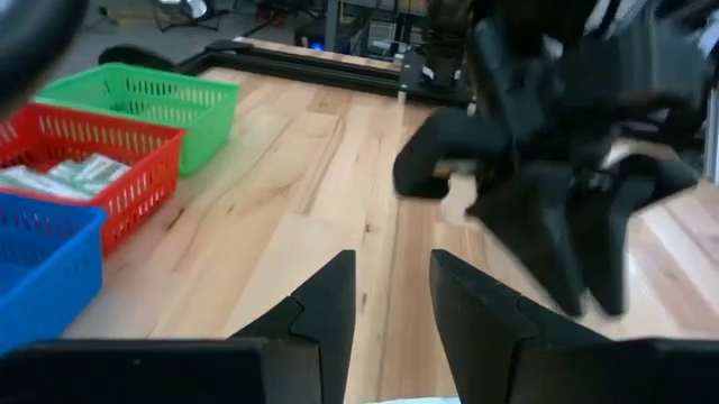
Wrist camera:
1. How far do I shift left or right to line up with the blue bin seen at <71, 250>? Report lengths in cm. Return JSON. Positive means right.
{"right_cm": -16.1}
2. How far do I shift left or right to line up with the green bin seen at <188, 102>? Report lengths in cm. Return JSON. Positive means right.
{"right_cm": -20.2}
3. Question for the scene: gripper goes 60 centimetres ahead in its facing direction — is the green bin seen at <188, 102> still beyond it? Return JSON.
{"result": false}
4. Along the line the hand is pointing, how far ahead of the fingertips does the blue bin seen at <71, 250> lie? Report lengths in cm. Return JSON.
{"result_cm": 7.1}
